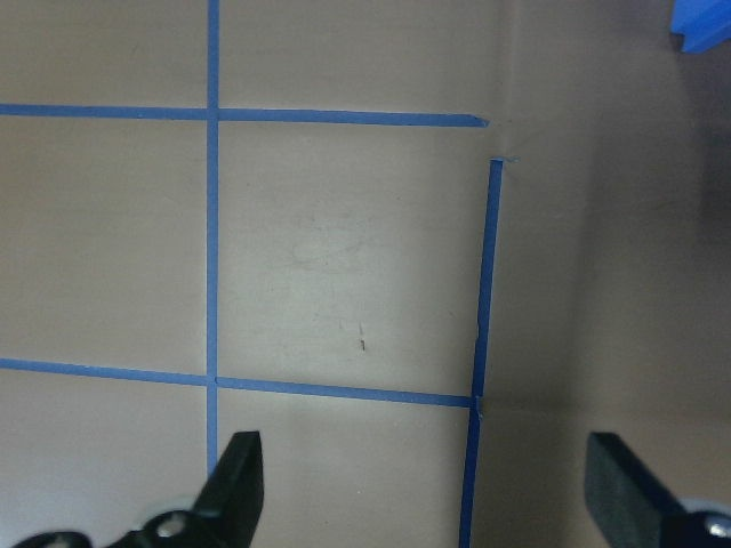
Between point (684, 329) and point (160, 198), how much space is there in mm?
460

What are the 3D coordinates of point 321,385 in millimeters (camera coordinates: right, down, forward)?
(-44, 100, 477)

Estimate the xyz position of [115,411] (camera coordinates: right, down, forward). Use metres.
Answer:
(-0.243, 0.131, 0.504)

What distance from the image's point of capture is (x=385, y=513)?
48.8 cm

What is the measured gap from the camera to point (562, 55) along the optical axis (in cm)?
41.4

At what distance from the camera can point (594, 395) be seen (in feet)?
1.477

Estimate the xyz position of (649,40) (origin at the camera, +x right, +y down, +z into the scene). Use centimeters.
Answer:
(21.4, -18.0, 40.5)

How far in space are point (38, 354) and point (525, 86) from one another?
1.652 feet

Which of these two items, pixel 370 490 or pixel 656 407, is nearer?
pixel 656 407

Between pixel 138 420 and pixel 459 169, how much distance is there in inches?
14.84

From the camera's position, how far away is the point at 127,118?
1.512 ft

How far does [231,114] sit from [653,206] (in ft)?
1.167

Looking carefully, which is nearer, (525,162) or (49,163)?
(525,162)

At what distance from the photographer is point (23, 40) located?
0.461 metres

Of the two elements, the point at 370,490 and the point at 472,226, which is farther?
the point at 370,490

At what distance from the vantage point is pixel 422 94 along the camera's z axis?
0.430 m

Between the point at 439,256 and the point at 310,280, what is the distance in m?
0.114

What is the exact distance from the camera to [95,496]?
0.521 meters

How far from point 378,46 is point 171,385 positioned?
1.157 feet

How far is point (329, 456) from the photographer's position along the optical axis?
48.6 cm

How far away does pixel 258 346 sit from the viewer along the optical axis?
1.569ft
